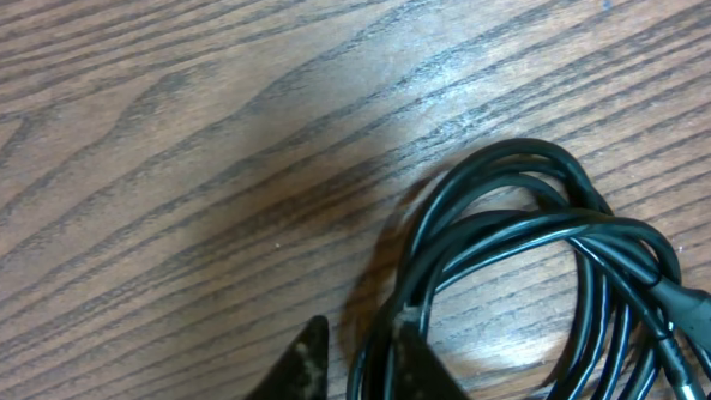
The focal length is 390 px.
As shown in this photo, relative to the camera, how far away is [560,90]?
0.413 ft

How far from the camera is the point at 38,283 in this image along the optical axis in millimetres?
139

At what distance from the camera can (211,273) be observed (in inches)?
5.38

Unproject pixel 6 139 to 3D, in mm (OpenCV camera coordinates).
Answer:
(-116, -20, 132)

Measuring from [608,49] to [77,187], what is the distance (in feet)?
0.600

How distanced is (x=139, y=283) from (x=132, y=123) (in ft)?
0.180

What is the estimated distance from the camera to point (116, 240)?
13.6cm

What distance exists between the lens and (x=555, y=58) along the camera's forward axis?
0.409 feet

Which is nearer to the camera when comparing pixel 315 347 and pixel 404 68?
pixel 315 347

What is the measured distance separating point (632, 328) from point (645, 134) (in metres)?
0.068

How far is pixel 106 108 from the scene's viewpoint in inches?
5.12

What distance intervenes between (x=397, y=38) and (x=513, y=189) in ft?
0.206

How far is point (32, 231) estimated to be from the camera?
0.136m

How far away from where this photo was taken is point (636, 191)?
0.130m

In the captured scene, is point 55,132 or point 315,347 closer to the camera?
point 315,347

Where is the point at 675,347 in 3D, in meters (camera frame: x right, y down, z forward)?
(0.107, 0.050, 0.126)

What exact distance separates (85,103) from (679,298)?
0.661 feet

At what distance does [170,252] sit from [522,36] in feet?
0.453

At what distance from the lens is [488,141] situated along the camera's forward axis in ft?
0.422

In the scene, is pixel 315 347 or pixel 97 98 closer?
pixel 315 347

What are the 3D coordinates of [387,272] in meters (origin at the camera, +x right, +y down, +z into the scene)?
(0.011, 0.025, 0.135)
